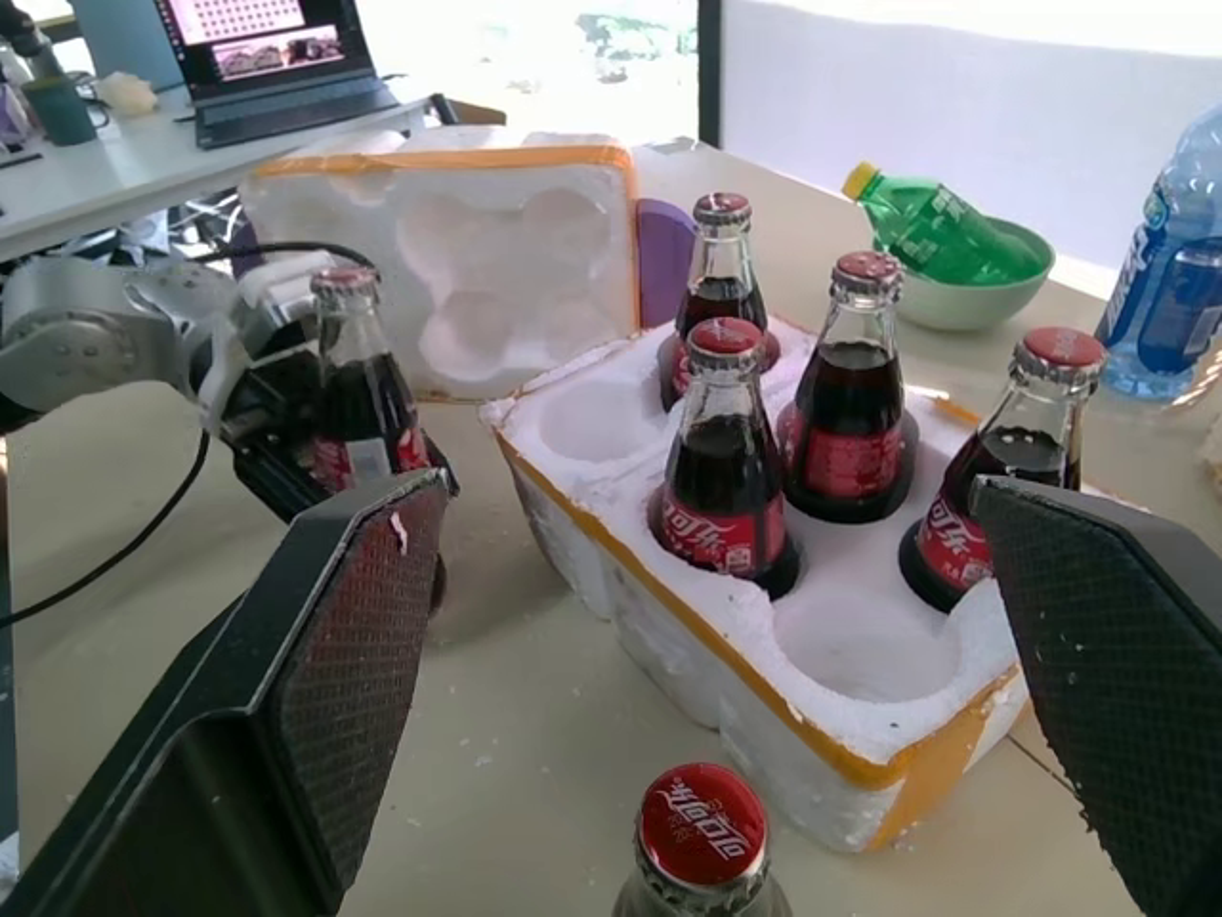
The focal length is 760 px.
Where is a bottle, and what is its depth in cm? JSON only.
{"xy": [1028, 440], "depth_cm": 26.4}
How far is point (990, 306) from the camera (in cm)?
55.9
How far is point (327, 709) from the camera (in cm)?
6.4
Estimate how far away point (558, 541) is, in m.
0.379
